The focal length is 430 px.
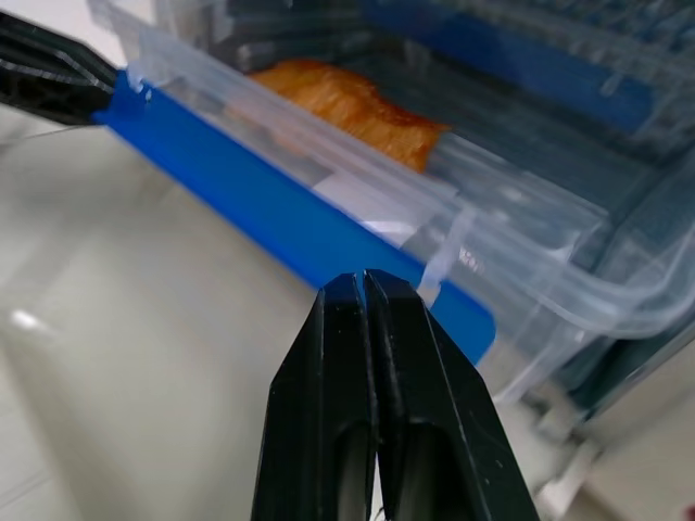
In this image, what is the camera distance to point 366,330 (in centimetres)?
7.0

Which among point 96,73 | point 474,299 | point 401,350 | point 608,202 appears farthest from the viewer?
point 608,202

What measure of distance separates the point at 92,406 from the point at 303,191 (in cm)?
10.8

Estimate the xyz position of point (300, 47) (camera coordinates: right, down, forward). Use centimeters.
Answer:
(-2.5, -13.0, 26.1)

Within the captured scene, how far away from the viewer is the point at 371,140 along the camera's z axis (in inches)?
8.79

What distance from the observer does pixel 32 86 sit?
0.511 feet

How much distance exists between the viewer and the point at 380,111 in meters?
0.233

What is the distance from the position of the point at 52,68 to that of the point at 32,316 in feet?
0.321

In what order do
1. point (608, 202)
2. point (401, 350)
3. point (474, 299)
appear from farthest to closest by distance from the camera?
1. point (608, 202)
2. point (474, 299)
3. point (401, 350)

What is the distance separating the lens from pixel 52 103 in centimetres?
16.2

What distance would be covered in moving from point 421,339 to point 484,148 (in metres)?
0.209

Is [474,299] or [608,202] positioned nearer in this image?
[474,299]

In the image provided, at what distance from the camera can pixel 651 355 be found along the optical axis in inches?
4.57

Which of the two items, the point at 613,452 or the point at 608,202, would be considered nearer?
the point at 613,452

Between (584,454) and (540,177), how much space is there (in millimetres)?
151

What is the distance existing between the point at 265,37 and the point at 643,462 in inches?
10.04

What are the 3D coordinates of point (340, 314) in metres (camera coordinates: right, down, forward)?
(0.000, 0.009, 0.072)

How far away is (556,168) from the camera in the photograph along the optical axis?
0.238 metres

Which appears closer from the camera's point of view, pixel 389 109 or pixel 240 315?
pixel 240 315

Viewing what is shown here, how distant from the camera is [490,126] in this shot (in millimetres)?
258

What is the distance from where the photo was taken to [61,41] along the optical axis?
0.154m

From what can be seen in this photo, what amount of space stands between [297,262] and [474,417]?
2.94 inches

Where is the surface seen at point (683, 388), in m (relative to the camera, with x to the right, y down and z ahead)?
(0.087, 0.033, 0.107)
